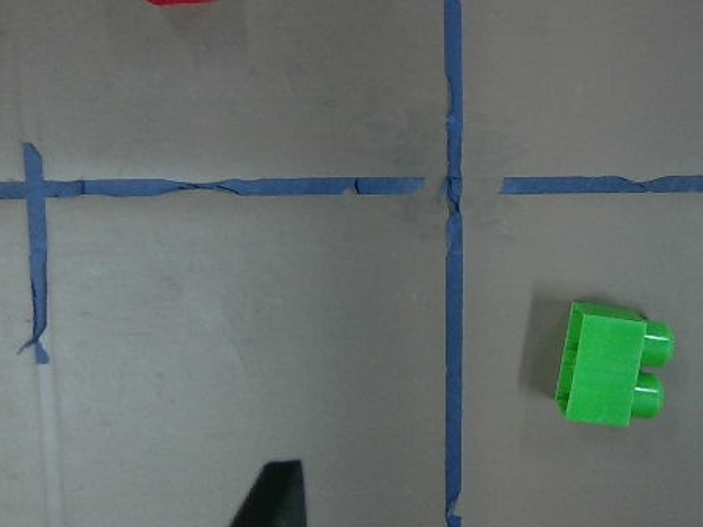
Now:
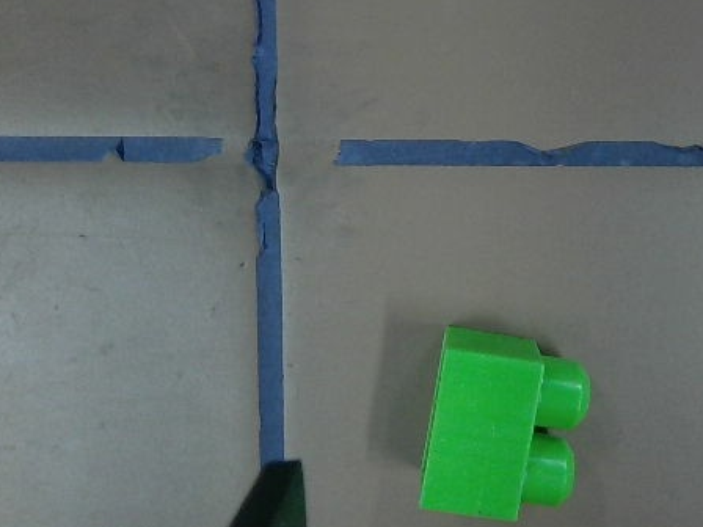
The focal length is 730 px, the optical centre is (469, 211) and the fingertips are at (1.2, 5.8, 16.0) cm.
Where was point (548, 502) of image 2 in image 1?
[645, 416]
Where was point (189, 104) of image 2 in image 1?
[402, 155]
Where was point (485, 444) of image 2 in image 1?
[608, 377]
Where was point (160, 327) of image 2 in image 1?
[381, 306]
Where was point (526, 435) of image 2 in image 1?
[635, 371]
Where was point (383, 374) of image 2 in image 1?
[529, 333]
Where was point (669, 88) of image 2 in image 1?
out of view
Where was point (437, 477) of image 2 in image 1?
[576, 399]
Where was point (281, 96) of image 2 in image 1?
[465, 149]
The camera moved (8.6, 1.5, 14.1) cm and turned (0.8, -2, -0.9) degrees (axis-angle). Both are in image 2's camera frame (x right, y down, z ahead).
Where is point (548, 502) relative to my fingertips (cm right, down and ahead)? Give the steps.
Same point in image 1: (645, 416)
Lens distortion: small
Corrected for the turn = (645, 416) rotated by (-0.8, 2, 0.9) degrees = (670, 432)
Shift in x = 670 − 548 = 122 px
Pixels from centre = 670 − 469 = 201 px
Depth = (focal length × move right − pixels from centre × move ahead) / shift = (730 × 8.6 − 201 × 14.1) / 122 = (6278 − 2834.1) / 122 = 3443.9 / 122 = 28.2 cm
Right of the camera = (x − centre x) × depth / focal length = (548 − 469) × 28.2 / 730 = 3.1 cm
Down from the camera = (y − centre y) × depth / focal length = (502 − 211) × 28.2 / 730 = 11.2 cm
Offset = (right, down, depth) − fingertips = (3.1, 11.2, 28.2) − (1.2, 5.8, 16.0) = (1.9, 5.4, 12.2) cm
If I closed now, would that point be between the fingertips? no
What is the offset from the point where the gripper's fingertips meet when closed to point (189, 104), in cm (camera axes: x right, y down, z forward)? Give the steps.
Same point in image 1: (402, 155)
Lens distortion: small
Corrected for the turn = (402, 155) rotated by (-0.8, 2, 0.9) degrees = (428, 165)
Shift in x = 428 − 189 = 239 px
Pixels from centre = 428 − 469 = -41 px
Depth = (focal length × move right − pixels from centre × move ahead) / shift = (730 × 8.6 − (-41) × 14.1) / 239 = (6278 − (-578.1)) / 239 = 6856.1 / 239 = 28.7 cm
Right of the camera = (x − centre x) × depth / focal length = (189 − 469) × 28.7 / 730 = -11.0 cm
Down from the camera = (y − centre y) × depth / focal length = (104 − 211) × 28.7 / 730 = -4.2 cm
Offset = (right, down, depth) − fingertips = (-11.0, -4.2, 28.7) − (1.2, 5.8, 16.0) = (-12.2, -10.0, 12.7) cm
If I closed now, would that point be between the fingertips? no
